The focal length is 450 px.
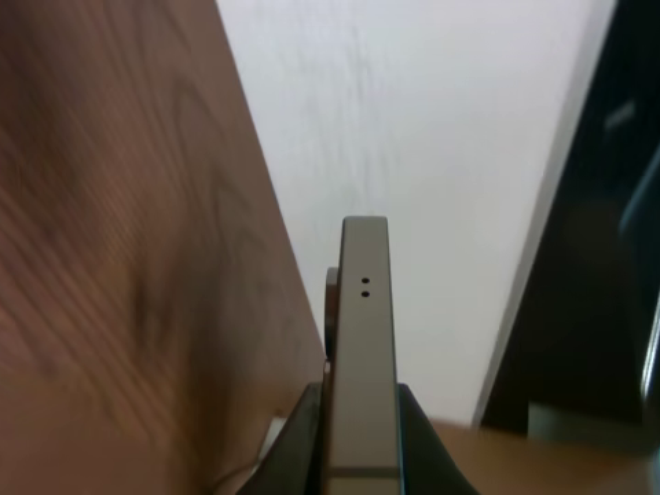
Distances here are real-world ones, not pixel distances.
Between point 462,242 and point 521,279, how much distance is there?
0.122 metres

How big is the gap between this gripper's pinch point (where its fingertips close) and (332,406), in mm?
19

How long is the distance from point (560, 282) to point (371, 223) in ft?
2.149

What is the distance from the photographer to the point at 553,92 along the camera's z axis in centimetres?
43.2

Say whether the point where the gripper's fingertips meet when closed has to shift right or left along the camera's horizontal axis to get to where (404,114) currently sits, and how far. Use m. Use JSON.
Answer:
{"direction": "right", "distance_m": 0.077}

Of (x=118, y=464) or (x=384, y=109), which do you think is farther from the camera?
(x=384, y=109)

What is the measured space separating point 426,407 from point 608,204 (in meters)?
0.777

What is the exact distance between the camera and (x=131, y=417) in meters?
0.434

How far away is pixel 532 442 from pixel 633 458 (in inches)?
8.98

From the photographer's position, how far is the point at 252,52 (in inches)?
19.31

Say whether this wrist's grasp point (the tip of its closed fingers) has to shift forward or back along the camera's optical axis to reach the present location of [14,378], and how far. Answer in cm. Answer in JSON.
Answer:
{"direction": "forward", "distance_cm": 22.2}

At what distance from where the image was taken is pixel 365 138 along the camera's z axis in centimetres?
53.4

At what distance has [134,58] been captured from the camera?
1.220 ft

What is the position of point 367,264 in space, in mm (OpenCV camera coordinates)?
(9, 4, 108)

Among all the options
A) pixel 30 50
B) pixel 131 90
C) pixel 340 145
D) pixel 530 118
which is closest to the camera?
pixel 30 50

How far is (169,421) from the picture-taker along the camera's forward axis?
1.617 ft

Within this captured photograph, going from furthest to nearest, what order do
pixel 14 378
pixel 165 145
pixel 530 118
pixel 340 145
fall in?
pixel 340 145, pixel 530 118, pixel 165 145, pixel 14 378

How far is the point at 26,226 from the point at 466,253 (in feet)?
1.715

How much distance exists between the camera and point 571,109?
442mm

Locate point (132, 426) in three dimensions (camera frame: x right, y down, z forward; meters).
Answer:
(-0.185, 0.170, 0.438)

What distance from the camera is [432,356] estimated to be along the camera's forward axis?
91.7 centimetres

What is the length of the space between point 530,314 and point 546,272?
121 mm

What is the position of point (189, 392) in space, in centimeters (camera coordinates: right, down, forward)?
(-15.8, 16.5, 52.2)

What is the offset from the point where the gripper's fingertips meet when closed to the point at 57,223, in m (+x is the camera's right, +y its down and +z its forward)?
(-0.198, -0.051, 0.235)

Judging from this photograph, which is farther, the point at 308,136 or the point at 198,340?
the point at 308,136

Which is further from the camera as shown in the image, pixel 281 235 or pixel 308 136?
pixel 281 235

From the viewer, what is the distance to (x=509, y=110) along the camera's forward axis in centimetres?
45.8
